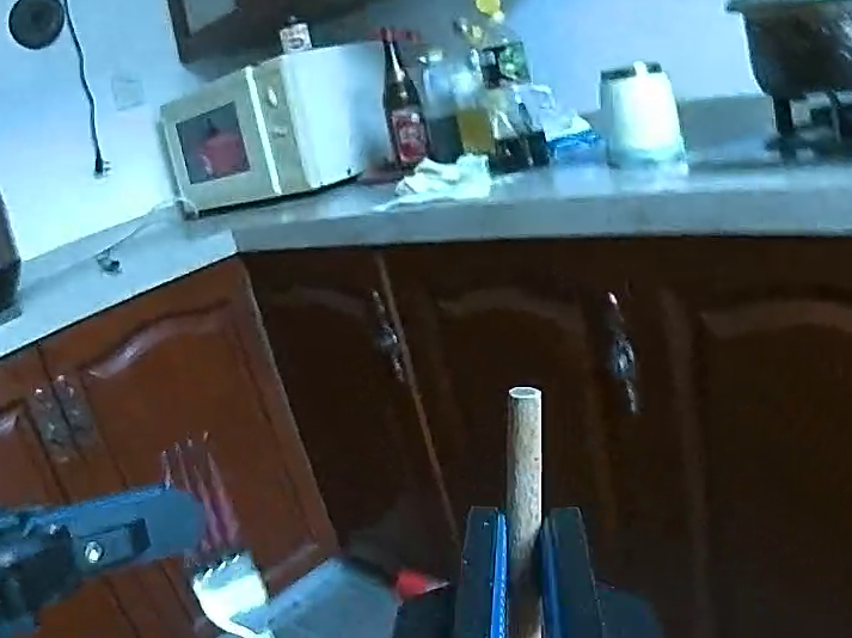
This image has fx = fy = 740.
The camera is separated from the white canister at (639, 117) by 91 cm.
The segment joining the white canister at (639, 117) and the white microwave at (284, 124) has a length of 79 cm.
